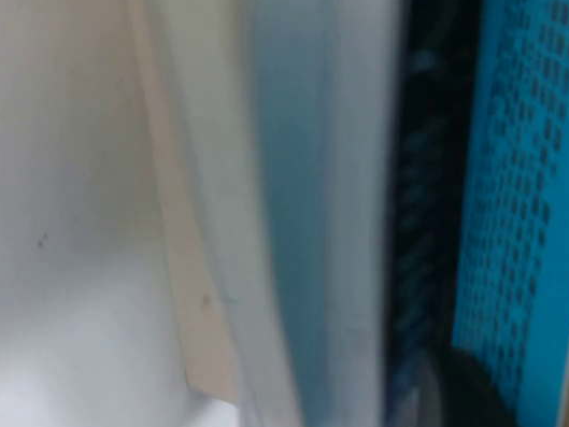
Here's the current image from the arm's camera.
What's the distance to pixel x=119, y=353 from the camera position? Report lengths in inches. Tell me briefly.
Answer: Pixel x=119, y=353 appears at a camera distance of 7.9 in.
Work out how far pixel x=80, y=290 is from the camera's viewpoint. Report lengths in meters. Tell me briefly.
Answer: From where the picture was taken, pixel x=80, y=290 is about 0.183 m away.
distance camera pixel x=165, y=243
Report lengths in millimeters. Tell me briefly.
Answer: In camera coordinates, pixel x=165, y=243 has a depth of 210 mm.
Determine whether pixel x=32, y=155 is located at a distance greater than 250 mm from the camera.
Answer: no
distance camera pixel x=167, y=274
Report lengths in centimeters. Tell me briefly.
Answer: The estimated depth of pixel x=167, y=274 from the camera is 21.4 cm.
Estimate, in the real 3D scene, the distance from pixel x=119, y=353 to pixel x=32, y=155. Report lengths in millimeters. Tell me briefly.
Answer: The estimated distance from pixel x=32, y=155 to pixel x=119, y=353 is 69 mm.
